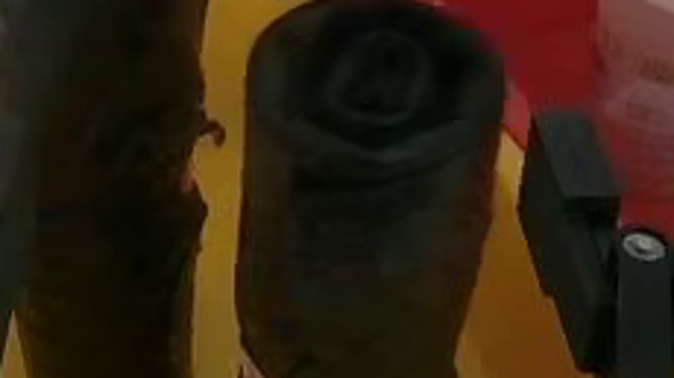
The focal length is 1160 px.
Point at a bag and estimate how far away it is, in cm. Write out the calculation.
Position in the image: (361, 212)
Edges: (242, 191), (497, 204)
Span in the image = √((497 - 242)² + (204 - 191)²) = 255 px
Physical span ≈ 4.4 cm
Distance = focal length × physical span / span in the image = 1160 × 4.4 / 255 = 20.0 cm
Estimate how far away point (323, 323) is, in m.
0.20
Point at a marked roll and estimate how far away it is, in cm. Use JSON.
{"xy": [86, 156], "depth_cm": 24.7}
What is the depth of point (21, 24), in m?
0.23
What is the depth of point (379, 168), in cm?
17.9
